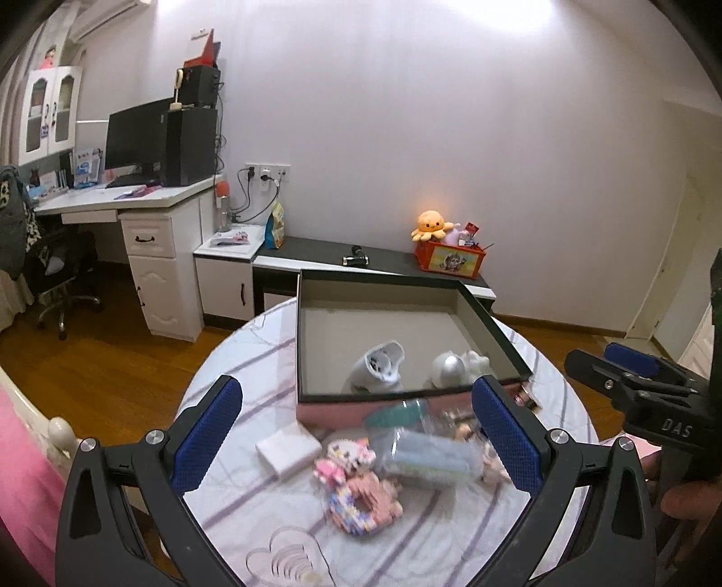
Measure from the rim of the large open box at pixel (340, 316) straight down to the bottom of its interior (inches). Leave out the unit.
2.0

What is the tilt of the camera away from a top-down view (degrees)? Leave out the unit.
59

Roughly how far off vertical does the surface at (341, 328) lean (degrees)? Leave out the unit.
90

